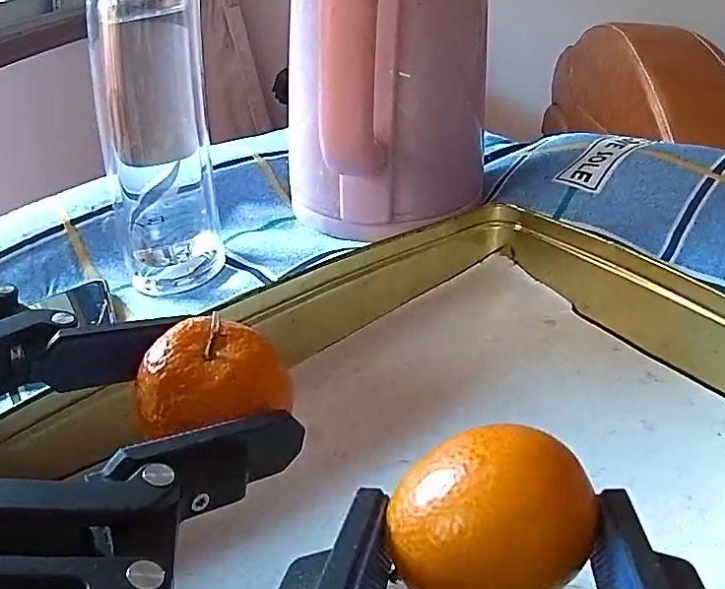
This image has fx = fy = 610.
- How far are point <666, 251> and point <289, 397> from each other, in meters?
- 0.254 meters.
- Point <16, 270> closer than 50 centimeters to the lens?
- Yes.
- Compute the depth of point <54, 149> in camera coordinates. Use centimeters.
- 139.6 centimeters.
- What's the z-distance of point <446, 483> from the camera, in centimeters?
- 10.0 centimeters.
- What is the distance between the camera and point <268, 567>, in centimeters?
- 17.7 centimeters.
